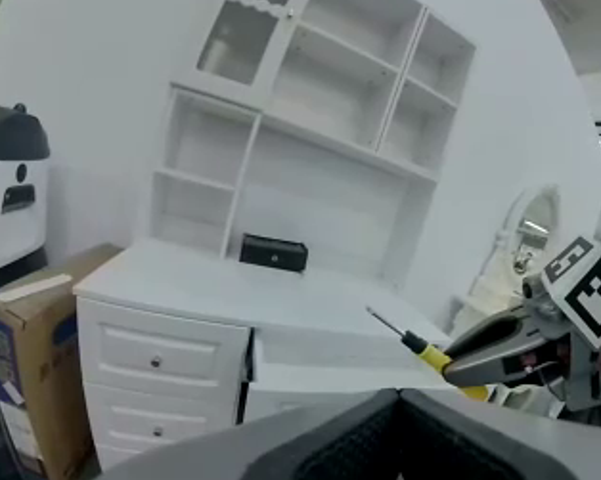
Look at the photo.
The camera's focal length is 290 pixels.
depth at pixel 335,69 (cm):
103.6
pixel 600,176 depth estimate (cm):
134.8
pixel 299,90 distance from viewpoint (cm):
104.2
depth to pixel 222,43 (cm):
79.8
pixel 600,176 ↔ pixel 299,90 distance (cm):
218.8
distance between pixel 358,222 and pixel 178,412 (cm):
89.3
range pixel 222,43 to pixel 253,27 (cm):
10.0
